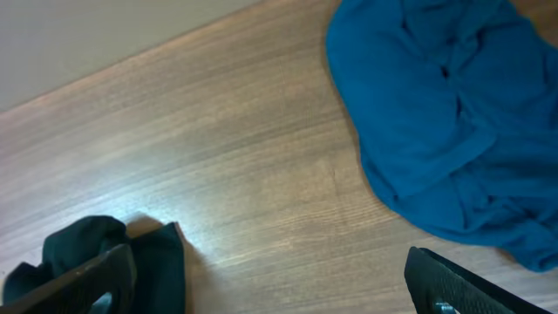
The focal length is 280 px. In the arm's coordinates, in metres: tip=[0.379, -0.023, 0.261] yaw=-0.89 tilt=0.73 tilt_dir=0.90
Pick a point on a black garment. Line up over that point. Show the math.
Black garment: at (96, 234)
Where the gripper would land: (317, 243)
Error right in the image ≈ -0.268 m
Error up in the image ≈ 0.007 m
Image right, in the arm's axes = (cos(yaw), sin(yaw)) = (cos(-0.89), sin(-0.89)) = (0.629, -0.777)
Image up, in the arm's axes = (-sin(yaw), cos(yaw)) = (0.777, 0.629)
Move = error right × image right + error up × image up = -0.268 × (0.629, -0.777) + 0.007 × (0.777, 0.629) = (-0.163, 0.213) m
New position = tip + move = (0.379, -0.023) + (-0.163, 0.213) = (0.216, 0.190) m
Distance to move = √((-0.163)² + 0.213²) = 0.268 m
Lined up before the move (within 0.02 m)? 0.268 ≥ 0.02, so no
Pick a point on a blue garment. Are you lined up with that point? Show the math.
Blue garment: at (445, 64)
Where the gripper would land: (317, 243)
Error right in the image ≈ 0.167 m
Error up in the image ≈ 0.217 m
Image right, in the arm's axes = (cos(yaw), sin(yaw)) = (cos(-0.89), sin(-0.89)) = (0.629, -0.777)
Image up, in the arm's axes = (-sin(yaw), cos(yaw)) = (0.777, 0.629)
Move = error right × image right + error up × image up = 0.167 × (0.629, -0.777) + 0.217 × (0.777, 0.629) = (0.274, 0.007) m
New position = tip + move = (0.379, -0.023) + (0.274, 0.007) = (0.653, -0.016) m
Distance to move = √(0.274² + 0.007²) = 0.274 m
Lined up (within 0.02 m)? 0.274 ≥ 0.02, so no
